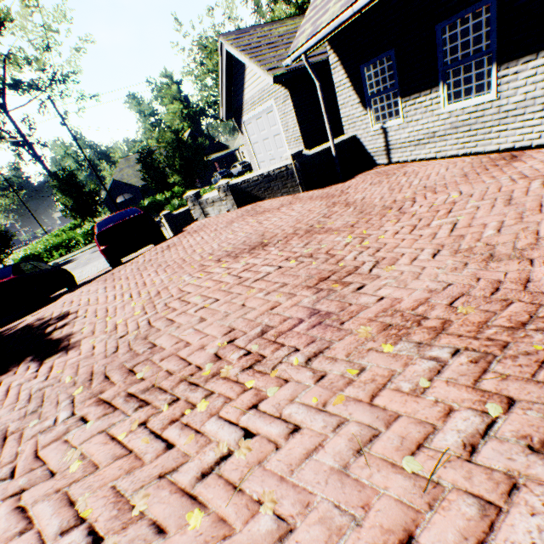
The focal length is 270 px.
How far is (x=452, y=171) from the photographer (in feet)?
18.3

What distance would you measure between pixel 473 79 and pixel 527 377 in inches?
256

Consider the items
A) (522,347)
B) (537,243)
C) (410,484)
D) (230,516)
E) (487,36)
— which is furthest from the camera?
(487,36)

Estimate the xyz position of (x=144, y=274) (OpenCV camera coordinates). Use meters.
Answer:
(-2.81, 0.05, 5.98)

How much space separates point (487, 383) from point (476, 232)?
2.29 m

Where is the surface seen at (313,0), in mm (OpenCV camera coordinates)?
(1102, -7262, 7273)

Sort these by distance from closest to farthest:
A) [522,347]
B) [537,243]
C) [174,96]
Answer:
1. [522,347]
2. [537,243]
3. [174,96]

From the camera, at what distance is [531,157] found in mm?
4871

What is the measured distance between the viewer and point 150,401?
2473 millimetres

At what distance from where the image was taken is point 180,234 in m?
8.42

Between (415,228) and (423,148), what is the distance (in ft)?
13.7

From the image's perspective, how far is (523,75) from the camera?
476cm

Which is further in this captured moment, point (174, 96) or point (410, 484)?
point (174, 96)

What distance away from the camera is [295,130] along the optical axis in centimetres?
1056

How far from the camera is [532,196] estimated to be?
3643 mm

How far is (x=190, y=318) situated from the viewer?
3.54 metres

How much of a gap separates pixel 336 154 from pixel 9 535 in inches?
345

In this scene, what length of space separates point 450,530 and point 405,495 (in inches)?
8.1

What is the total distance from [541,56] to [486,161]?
1.66m

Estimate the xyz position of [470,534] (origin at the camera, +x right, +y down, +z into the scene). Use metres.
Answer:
(0.88, 1.16, 1.20)

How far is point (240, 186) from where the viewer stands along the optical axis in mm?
8188

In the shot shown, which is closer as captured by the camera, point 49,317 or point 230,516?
point 230,516

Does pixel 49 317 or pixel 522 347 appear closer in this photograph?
pixel 522 347
